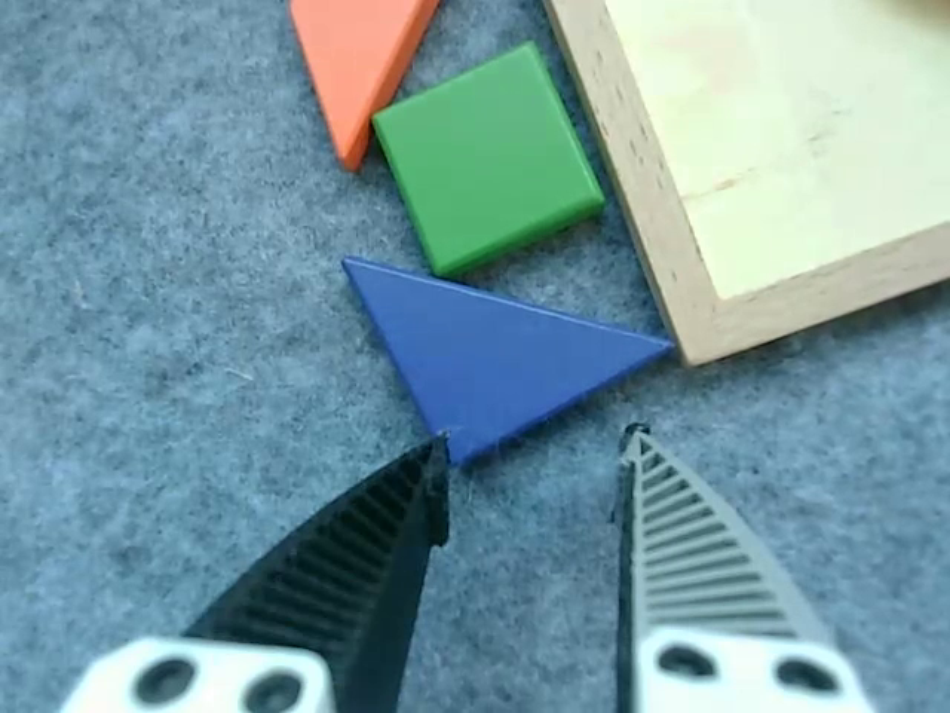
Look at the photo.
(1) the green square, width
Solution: about 3.5 cm
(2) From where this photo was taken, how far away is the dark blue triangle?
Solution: about 12.3 cm
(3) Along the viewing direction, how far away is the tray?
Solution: about 12.2 cm
